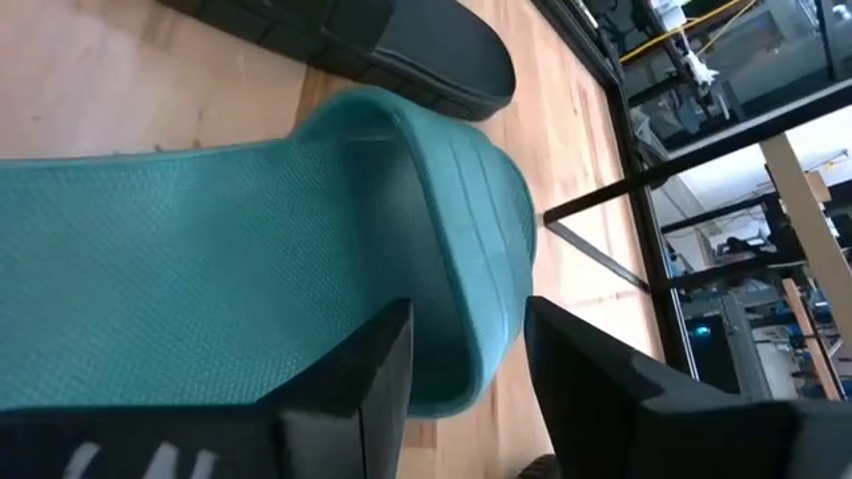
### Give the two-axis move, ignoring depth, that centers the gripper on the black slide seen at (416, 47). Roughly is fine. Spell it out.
two centimetres left, then seven centimetres up

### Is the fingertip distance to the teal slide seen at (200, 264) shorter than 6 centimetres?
no

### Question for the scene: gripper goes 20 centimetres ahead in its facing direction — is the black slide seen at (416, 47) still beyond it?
no

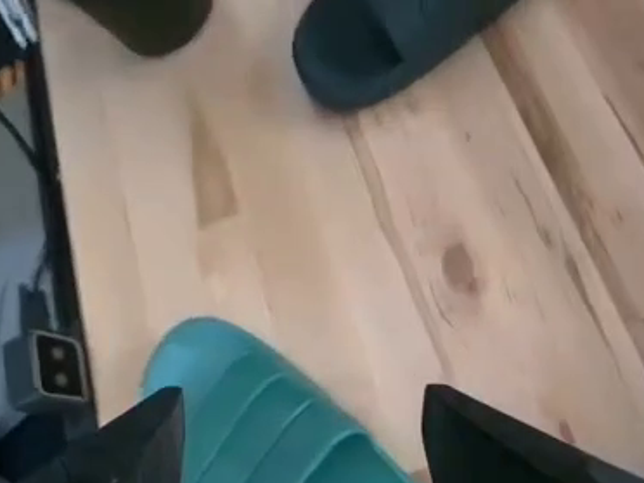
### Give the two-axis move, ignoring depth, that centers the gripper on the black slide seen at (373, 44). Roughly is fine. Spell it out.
six centimetres right, then nine centimetres up

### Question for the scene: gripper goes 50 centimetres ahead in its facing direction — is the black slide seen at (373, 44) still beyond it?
no

